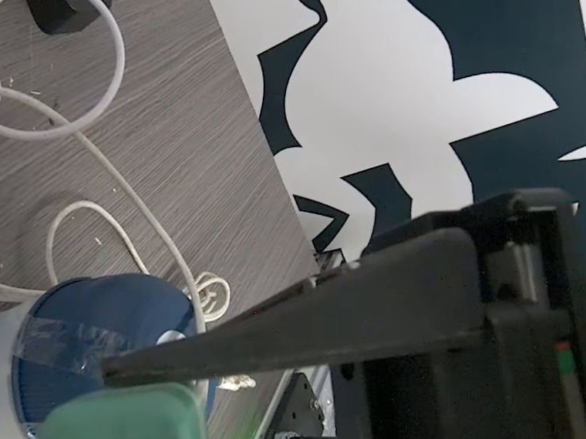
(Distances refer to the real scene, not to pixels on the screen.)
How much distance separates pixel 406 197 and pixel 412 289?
22.40 inches

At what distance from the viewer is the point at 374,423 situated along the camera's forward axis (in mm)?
138

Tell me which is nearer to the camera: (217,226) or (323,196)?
(217,226)

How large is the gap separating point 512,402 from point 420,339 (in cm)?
1.9

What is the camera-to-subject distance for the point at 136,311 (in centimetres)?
20.4

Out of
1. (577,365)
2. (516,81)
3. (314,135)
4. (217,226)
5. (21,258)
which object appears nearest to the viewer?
(577,365)

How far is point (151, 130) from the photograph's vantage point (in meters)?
0.42

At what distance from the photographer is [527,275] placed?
0.380 feet

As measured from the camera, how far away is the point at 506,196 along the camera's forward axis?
120 mm

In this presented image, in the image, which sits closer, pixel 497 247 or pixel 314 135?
pixel 497 247

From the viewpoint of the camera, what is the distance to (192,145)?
0.47 metres

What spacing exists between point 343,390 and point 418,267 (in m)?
0.06

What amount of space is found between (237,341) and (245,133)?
492 mm

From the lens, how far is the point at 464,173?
2.096 ft

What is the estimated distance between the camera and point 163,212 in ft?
1.35

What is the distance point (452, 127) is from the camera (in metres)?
0.62

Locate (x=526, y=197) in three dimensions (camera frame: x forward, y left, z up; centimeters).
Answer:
(11.8, -4.5, 0.3)

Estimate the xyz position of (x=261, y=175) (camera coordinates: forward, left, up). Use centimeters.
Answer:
(58.2, 3.9, 4.2)

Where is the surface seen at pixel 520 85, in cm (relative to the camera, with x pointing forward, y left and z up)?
(59.2, -21.2, 11.7)

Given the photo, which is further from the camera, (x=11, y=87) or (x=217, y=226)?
(x=217, y=226)

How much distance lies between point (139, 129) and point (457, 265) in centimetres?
34.7

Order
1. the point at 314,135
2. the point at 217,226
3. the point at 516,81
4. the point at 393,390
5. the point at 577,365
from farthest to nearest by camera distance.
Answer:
the point at 314,135 > the point at 516,81 > the point at 217,226 > the point at 393,390 > the point at 577,365

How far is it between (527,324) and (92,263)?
11.11 inches
